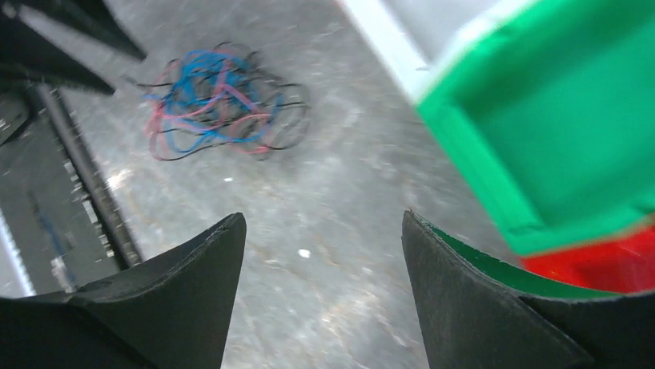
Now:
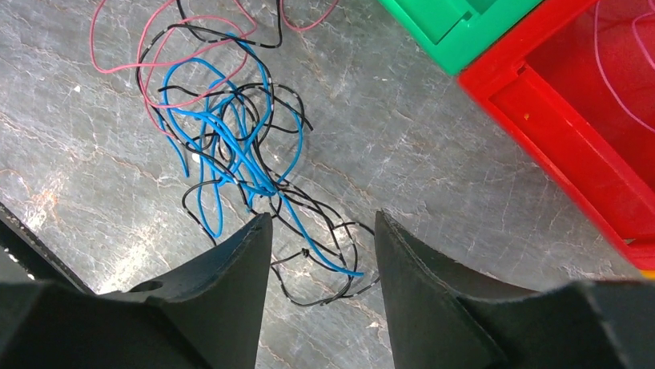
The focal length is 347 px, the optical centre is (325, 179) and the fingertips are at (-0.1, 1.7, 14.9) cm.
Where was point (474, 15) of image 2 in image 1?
[543, 229]
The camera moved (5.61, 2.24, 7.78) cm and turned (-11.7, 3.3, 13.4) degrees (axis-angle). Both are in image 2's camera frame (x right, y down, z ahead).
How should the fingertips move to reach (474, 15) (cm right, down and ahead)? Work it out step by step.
In image 1: (543, 229)
Lens distortion: small
With the camera's turn undone = (543, 229) rotated by (11.7, -3.3, -13.4) degrees = (515, 110)
Shift in y = 110 - 15 = 95 px
Pixels from centre = 110 - 179 = -69 px
Depth = (focal length × move down - pixels from centre × move ahead) / shift = (347 × 2.24 - (-69) × 7.78) / 95 = (777.28 - (-536.82)) / 95 = 1314.1 / 95 = 13.8 cm
Right of the camera = (x - centre x) × depth / focal length = (474 - 325) × 13.8 / 347 = 5.9 cm
Down from the camera = (y - centre y) × depth / focal length = (15 - 179) × 13.8 / 347 = -6.5 cm
From the fingertips = (right, down, depth) - fingertips = (5.9, -6.5, 13.8) - (-0.1, 1.7, 14.9) = (6.0, -8.2, -1.1) cm
Is that point where the fingertips would close? no
